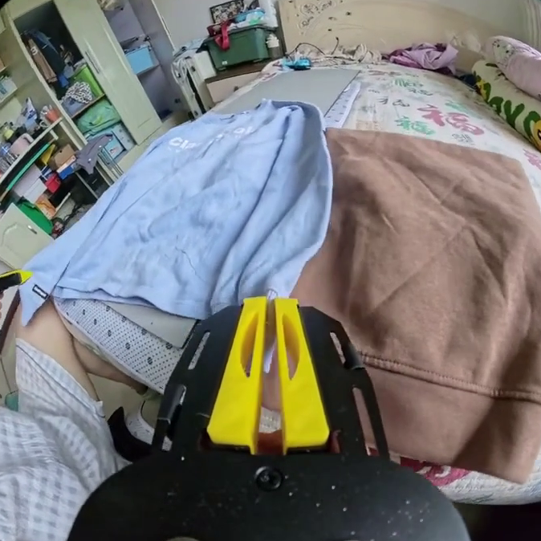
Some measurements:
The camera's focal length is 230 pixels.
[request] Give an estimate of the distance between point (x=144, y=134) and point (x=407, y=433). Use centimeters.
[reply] 350.6 centimeters
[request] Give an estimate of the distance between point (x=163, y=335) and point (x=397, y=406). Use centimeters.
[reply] 30.8 centimeters
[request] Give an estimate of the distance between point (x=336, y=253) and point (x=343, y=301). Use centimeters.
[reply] 6.2 centimeters
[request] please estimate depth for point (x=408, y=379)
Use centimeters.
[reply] 16.2 centimeters
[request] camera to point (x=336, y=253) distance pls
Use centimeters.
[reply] 26.1 centimeters
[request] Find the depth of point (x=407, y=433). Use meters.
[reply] 0.142 meters
